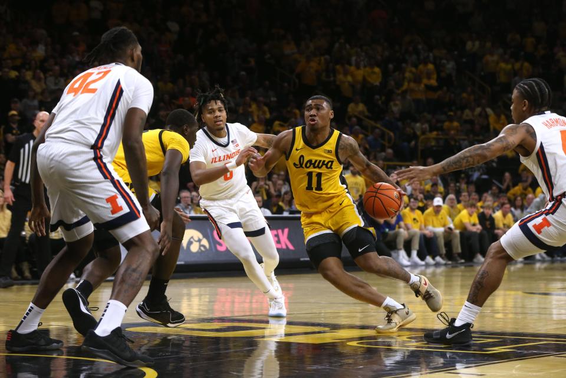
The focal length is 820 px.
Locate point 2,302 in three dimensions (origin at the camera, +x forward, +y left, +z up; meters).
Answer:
(9.38, 3.22, -1.29)

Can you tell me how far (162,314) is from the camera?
22.8 ft

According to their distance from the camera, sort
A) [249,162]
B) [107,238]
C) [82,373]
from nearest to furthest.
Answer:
[82,373], [107,238], [249,162]

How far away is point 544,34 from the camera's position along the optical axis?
29344 mm

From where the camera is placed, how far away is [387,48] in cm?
2645

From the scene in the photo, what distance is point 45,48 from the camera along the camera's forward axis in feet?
59.5

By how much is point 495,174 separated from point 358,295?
18088 mm

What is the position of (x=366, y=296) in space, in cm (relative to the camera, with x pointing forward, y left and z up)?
(693, -71, -91)

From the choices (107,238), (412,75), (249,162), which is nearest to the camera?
(107,238)

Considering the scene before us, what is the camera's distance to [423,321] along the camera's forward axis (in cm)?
753

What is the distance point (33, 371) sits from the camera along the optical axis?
188 inches

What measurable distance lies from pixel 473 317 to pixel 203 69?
51.0 ft

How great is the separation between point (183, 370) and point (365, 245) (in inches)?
104

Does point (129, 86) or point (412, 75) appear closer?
point (129, 86)

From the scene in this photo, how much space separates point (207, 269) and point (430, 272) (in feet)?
13.6

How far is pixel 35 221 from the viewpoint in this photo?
5.77 metres

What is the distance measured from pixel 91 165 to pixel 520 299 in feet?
21.4

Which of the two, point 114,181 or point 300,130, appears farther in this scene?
point 300,130

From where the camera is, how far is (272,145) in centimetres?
760

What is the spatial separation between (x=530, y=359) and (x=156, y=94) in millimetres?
15009

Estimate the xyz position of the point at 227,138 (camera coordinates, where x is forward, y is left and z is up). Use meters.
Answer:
(8.53, 0.58, 0.53)

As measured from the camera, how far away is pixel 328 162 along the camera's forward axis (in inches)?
287
